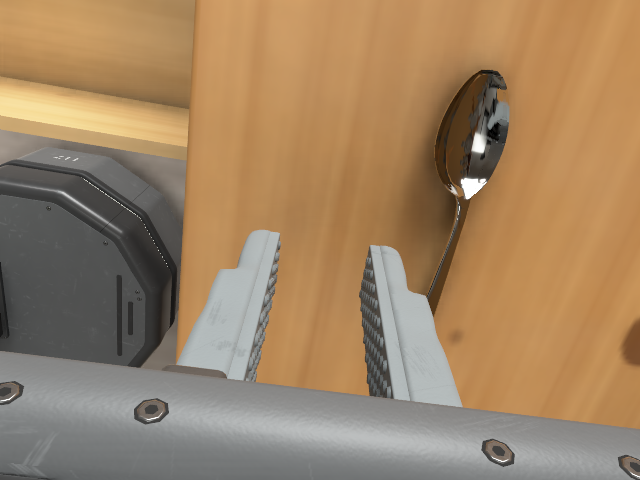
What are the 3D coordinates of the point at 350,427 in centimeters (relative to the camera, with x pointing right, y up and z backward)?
(0.4, -2.8, -7.0)

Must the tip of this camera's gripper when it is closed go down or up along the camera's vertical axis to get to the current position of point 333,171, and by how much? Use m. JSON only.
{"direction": "up", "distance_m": 0.035}

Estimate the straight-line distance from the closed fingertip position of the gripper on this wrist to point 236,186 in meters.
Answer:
0.052

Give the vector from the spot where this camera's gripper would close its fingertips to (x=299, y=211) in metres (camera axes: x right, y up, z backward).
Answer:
(-0.009, 0.020, -0.030)

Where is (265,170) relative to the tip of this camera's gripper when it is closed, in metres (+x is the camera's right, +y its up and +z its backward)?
(-0.022, 0.036, -0.023)

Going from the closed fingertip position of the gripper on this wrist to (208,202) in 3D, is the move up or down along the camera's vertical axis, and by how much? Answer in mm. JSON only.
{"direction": "up", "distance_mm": 23}

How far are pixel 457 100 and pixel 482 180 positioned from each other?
0.032m

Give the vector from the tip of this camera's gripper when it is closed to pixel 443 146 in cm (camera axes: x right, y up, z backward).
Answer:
(4.5, 4.3, -1.2)

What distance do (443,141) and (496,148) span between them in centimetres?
2.1

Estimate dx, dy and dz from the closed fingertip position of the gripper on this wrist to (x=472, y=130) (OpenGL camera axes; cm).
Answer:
(5.7, 4.9, -1.5)

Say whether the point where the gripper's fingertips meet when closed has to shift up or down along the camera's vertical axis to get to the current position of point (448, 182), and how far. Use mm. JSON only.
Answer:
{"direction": "up", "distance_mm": 30}

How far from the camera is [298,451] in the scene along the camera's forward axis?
2.55 inches

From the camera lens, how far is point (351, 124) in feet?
0.587

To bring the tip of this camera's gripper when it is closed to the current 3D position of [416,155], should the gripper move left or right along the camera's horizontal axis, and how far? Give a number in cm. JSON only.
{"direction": "right", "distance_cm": 3.7}

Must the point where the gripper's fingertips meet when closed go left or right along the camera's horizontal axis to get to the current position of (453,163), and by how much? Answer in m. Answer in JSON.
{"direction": "right", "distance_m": 0.050}

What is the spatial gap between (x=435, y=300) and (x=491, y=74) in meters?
0.092

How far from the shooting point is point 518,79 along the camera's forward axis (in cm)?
17.1

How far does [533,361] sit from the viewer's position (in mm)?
224

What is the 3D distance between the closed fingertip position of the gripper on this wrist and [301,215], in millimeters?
37

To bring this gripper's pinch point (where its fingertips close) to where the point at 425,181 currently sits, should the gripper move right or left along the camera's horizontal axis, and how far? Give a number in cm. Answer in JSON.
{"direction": "right", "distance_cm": 4.1}
